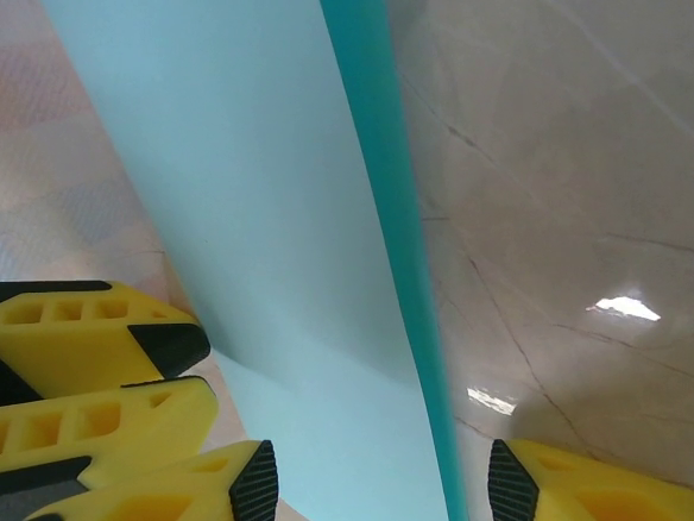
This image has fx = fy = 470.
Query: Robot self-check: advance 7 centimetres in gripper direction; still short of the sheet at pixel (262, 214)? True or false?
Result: false
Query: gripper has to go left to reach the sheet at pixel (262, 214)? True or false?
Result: true
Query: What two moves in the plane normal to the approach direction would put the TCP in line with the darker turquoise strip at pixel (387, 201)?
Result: The move is 0.1 centimetres to the right and 5.0 centimetres up.
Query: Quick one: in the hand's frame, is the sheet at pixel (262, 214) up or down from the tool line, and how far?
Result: Go 4.1 centimetres up.
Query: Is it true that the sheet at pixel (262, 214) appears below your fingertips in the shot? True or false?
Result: False.
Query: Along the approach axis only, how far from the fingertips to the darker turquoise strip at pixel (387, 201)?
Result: 1.1 centimetres ahead.
